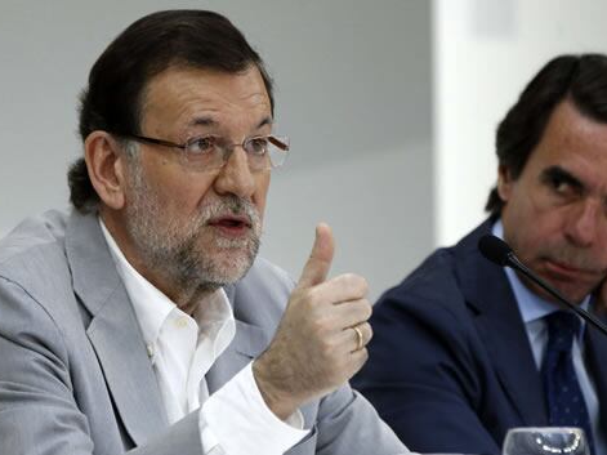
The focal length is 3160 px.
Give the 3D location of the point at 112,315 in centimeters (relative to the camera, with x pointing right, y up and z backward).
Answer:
(-26, -12, -431)

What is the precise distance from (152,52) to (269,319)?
55cm

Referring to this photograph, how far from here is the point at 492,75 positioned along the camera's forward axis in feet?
28.1

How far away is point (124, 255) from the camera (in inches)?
178

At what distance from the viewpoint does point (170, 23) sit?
4.43m

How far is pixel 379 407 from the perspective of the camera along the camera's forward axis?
5.40 m

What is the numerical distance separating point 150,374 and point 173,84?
406 millimetres

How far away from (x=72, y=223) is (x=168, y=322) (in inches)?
8.0

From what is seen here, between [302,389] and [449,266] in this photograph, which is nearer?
[302,389]

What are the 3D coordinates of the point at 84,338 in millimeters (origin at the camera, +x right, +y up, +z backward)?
(-291, -147, -4204)

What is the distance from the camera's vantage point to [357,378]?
5597 mm

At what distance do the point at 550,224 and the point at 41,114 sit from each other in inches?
83.1

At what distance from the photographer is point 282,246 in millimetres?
8080

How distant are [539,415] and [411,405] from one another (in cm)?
27

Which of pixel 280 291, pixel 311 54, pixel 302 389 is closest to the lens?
pixel 302 389

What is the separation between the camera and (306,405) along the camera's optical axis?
14.7 ft

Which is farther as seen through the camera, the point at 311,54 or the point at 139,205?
the point at 311,54

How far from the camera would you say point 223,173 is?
4.37 metres

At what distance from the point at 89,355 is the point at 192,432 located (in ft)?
1.33

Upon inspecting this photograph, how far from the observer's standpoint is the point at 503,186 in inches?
237

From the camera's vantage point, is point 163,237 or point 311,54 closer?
point 163,237

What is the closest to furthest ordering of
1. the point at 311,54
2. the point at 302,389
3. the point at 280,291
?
the point at 302,389
the point at 280,291
the point at 311,54

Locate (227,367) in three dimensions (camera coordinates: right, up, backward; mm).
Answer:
(-110, -204, -4580)
